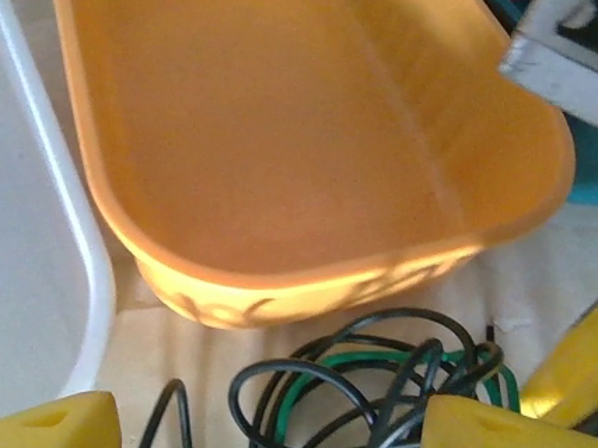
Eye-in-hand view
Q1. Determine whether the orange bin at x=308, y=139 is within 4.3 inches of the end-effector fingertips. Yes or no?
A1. no

